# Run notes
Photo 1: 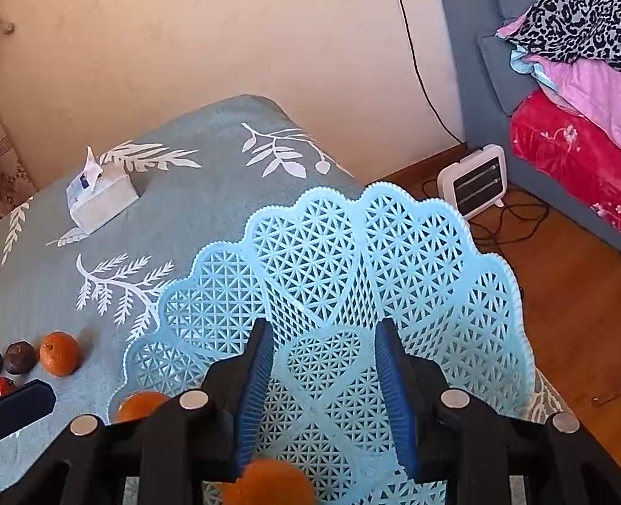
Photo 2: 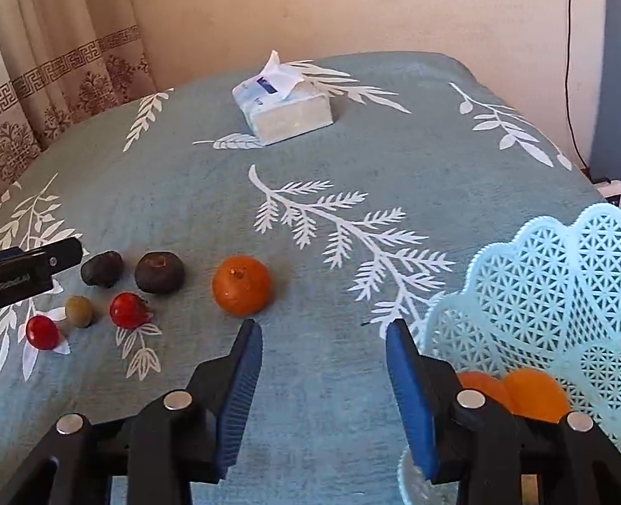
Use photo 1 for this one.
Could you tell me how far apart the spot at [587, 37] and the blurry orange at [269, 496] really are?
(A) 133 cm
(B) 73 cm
(A) 133 cm
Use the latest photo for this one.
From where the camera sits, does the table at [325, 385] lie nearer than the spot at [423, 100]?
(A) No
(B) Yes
(B) Yes
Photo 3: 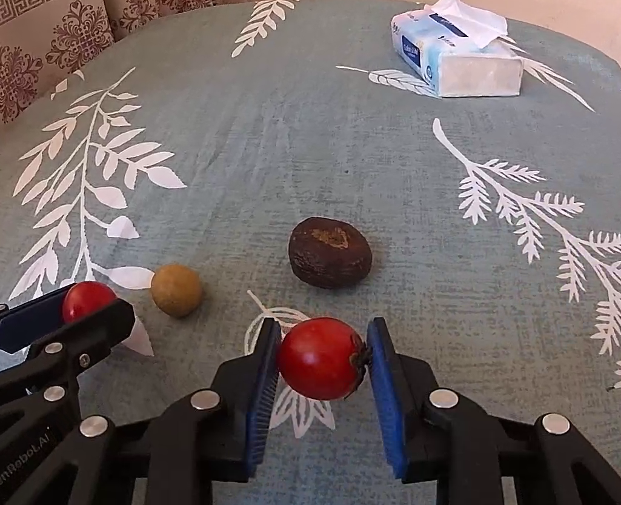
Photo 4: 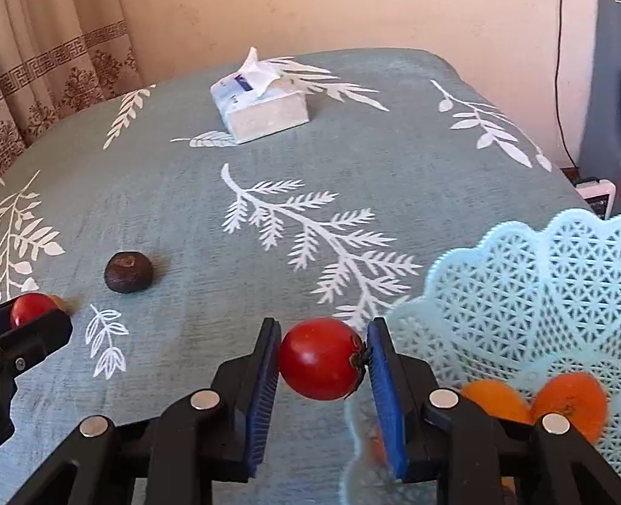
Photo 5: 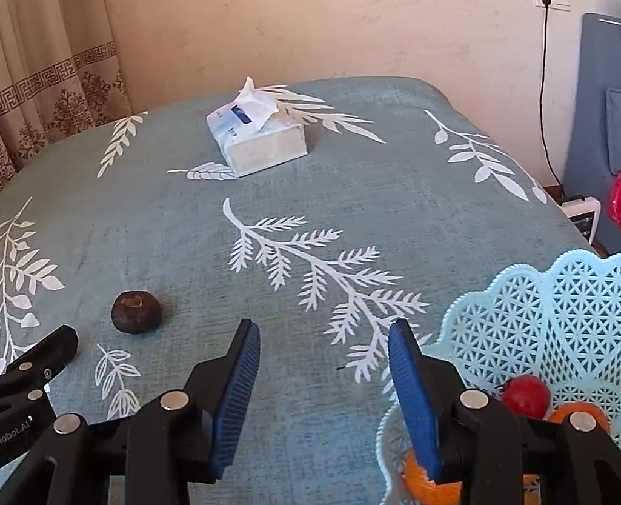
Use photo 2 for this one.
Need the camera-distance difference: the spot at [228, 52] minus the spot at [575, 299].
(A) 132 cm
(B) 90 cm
(B) 90 cm
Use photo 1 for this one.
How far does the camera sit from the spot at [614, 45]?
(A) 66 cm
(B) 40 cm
(A) 66 cm
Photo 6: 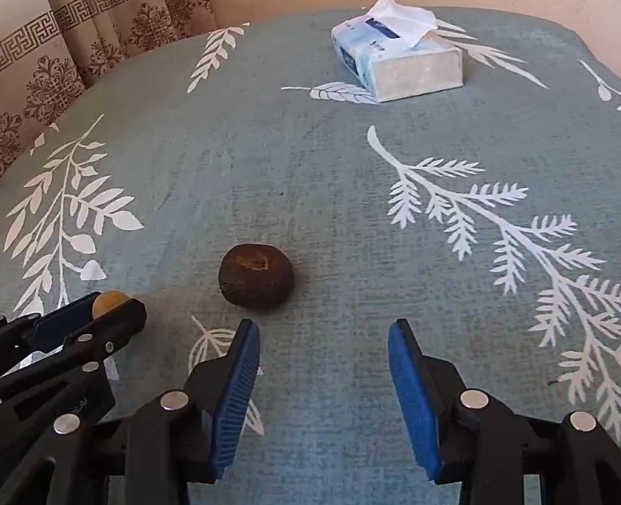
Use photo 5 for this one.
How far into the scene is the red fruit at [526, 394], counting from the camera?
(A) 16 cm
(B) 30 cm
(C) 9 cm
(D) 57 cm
(A) 16 cm
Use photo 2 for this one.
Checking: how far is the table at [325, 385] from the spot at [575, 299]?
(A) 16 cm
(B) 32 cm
(A) 16 cm
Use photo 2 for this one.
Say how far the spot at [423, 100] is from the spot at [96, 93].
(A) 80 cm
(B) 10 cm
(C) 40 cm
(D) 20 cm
(A) 80 cm
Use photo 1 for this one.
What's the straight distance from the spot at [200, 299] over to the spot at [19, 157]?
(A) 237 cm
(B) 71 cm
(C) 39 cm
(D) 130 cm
(D) 130 cm
